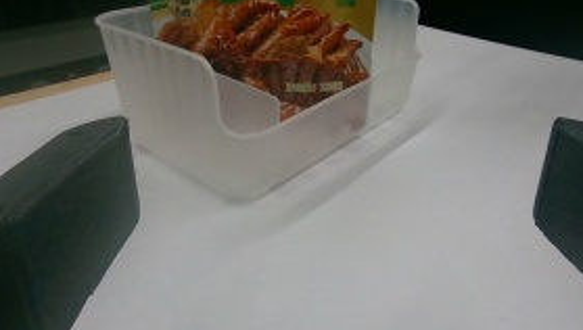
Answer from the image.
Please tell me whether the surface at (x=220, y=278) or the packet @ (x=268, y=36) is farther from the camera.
The packet @ (x=268, y=36) is deeper.

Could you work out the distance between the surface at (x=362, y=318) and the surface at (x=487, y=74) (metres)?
Roughly 0.405 m in a straight line.

